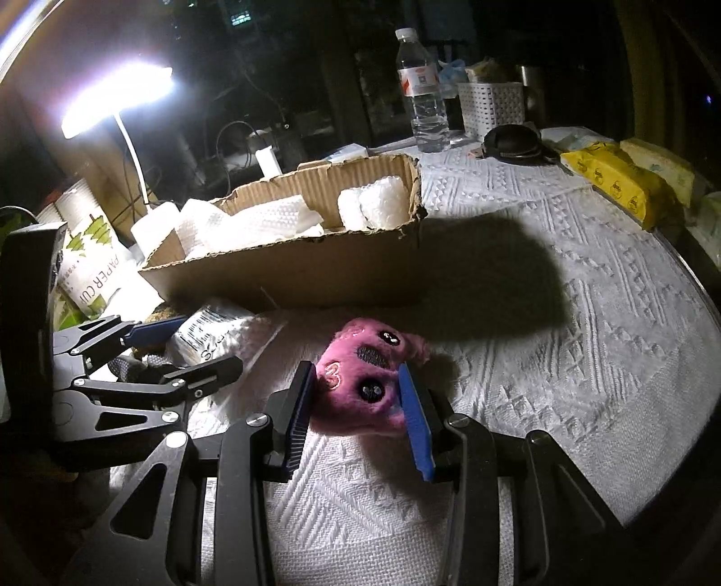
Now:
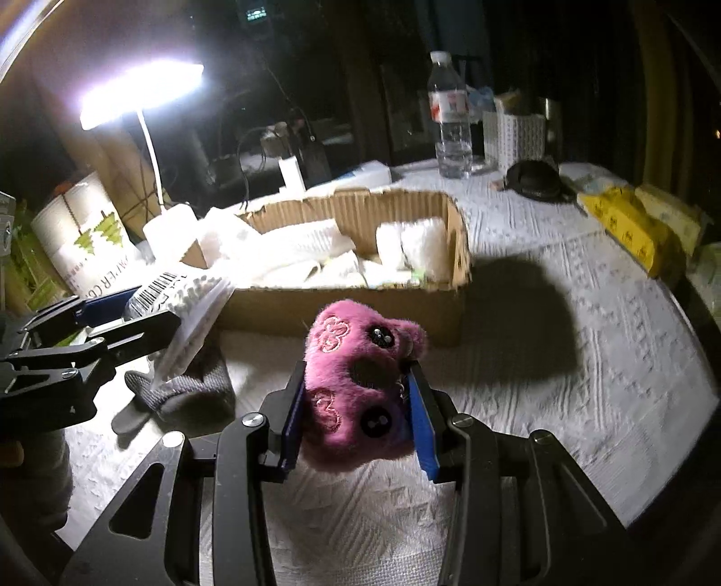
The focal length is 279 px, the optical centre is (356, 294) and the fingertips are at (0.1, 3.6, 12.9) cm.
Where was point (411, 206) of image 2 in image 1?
[373, 172]
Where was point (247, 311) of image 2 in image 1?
[210, 284]
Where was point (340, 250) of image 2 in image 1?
[307, 224]
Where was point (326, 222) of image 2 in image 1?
[292, 198]
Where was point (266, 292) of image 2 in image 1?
[220, 257]
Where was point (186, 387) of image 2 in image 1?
[160, 365]
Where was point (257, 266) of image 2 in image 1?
[227, 246]
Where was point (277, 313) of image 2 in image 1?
[238, 280]
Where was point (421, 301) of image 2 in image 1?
[365, 245]
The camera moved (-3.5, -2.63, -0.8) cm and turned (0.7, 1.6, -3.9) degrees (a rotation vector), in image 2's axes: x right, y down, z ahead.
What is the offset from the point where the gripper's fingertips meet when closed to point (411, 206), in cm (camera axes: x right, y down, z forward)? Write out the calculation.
Match in image 1: (373, 172)
Lens distortion: small
With the camera's turn undone = (373, 172) rotated by (-0.7, -1.6, 3.9) degrees = (373, 177)
Parallax in x = 373 - 411 = -38 px
Pixels from centre = 373 - 356 = 17 px
Depth = (focal length · move right - pixels from centre · move ahead) / parallax = (279 · (-3.5) - 17 · (-0.8)) / (-38) = (-976.5 - (-13.6)) / (-38) = -962.9 / (-38) = 25.3 cm
Right of the camera ≈ 5.3 cm
Down from the camera ≈ -8.4 cm
From the fingertips = (right, down, depth) - fingertips = (5.3, -8.4, 25.3) - (0.1, 3.6, 12.9) = (5.2, -12.0, 12.4) cm
If I closed now, would that point be between the fingertips? no
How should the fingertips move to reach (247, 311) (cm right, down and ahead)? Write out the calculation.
Match in image 1: (210, 284)
Lens distortion: too large to triangulate
Estimated depth ≈ 20.8 cm
Right of the camera ≈ -8.6 cm
Down from the camera ≈ 1.4 cm
From the fingertips = (right, down, depth) - fingertips = (-8.6, 1.4, 20.8) - (0.1, 3.6, 12.9) = (-8.7, -2.2, 7.9) cm
If I closed now, would that point be between the fingertips? no
